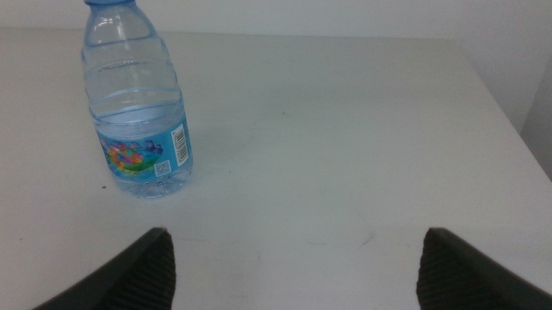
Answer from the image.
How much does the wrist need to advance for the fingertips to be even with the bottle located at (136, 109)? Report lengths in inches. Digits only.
7.0

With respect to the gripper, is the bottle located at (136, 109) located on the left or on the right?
left

